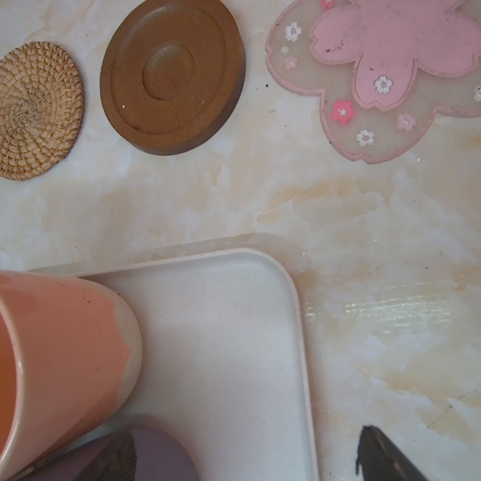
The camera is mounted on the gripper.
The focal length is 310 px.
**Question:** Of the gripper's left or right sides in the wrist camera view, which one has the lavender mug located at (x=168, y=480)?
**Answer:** left

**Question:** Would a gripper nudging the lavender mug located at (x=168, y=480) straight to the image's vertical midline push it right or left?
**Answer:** right

